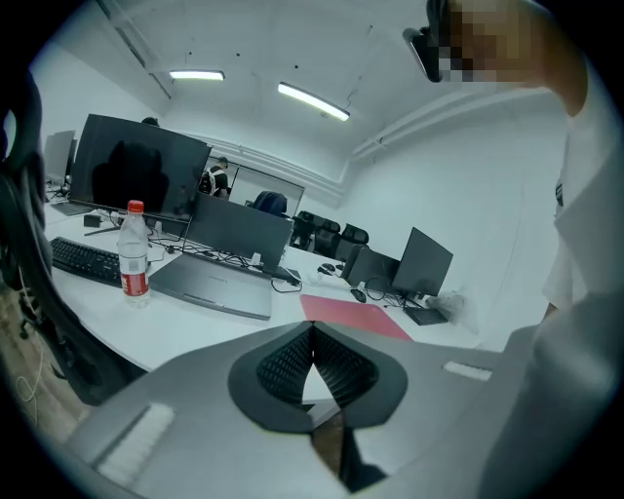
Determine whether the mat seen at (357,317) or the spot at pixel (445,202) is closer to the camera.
the mat seen at (357,317)
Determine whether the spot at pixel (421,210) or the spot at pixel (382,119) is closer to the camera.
the spot at pixel (421,210)
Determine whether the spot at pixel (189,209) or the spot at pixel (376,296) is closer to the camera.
the spot at pixel (189,209)
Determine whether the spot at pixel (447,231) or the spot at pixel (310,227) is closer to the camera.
the spot at pixel (447,231)
